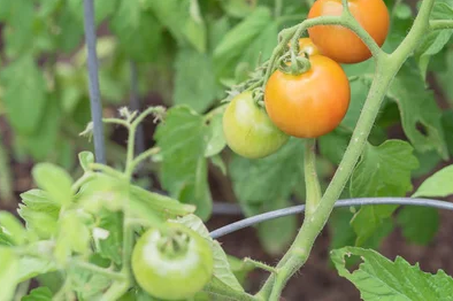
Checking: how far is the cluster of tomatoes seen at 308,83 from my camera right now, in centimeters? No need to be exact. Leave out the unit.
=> 67
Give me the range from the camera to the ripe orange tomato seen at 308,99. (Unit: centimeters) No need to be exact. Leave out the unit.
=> 67
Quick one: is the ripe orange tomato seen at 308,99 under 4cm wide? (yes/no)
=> No.
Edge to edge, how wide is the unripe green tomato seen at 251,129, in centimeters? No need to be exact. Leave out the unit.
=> 4
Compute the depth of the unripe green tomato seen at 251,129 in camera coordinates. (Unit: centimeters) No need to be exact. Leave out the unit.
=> 70
